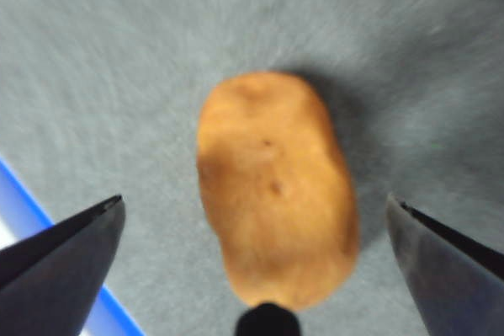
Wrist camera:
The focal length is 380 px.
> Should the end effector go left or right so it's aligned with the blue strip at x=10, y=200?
I'm going with left.
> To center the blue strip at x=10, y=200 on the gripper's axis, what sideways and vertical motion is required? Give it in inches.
It's 5.3 inches to the left and 1.4 inches down in the gripper's frame.
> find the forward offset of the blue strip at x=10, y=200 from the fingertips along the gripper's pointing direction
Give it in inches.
Roughly 2.5 inches ahead of the tips.
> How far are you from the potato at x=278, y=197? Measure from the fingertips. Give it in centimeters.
I'd put it at 0.6 centimeters.
